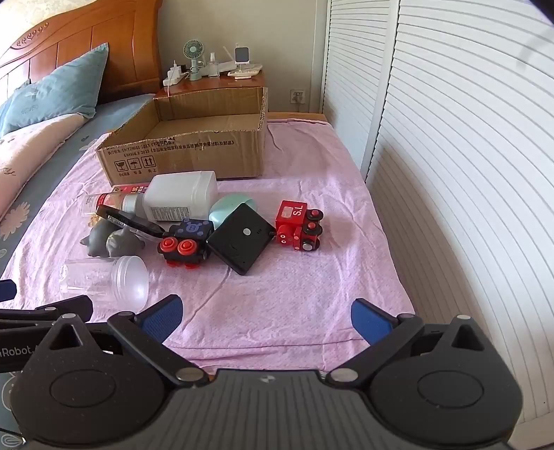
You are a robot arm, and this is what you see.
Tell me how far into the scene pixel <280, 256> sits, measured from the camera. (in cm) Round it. 27
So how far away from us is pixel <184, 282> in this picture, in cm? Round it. 25
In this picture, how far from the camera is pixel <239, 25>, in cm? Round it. 104
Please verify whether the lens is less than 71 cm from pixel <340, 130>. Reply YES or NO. NO
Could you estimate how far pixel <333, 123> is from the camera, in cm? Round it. 119
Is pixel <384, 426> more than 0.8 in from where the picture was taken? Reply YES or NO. YES
